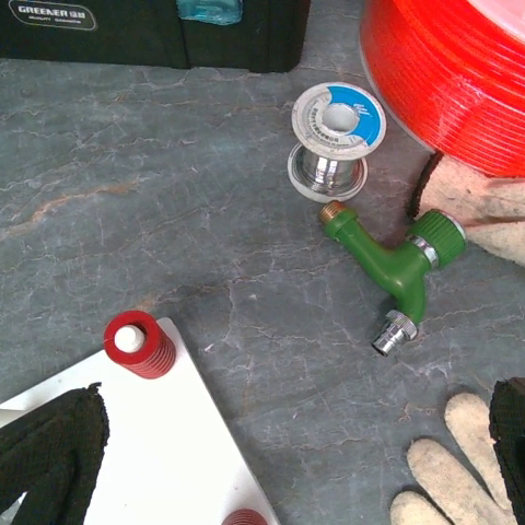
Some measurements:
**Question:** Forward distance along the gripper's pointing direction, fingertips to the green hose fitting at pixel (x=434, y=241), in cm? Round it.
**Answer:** 20 cm

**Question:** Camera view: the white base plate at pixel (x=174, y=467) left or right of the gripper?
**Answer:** left

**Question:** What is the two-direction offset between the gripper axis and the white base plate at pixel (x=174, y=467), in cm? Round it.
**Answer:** 7 cm to the left; 15 cm down

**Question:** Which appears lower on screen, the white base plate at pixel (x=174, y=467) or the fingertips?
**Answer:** the white base plate at pixel (x=174, y=467)

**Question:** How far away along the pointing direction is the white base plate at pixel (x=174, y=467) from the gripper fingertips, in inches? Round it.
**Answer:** 4 in

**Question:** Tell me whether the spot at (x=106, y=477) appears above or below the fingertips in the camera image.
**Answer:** below

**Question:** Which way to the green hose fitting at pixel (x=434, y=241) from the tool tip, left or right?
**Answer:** right

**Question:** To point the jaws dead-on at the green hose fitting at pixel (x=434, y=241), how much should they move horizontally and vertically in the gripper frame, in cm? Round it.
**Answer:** 10 cm to the right; 5 cm down

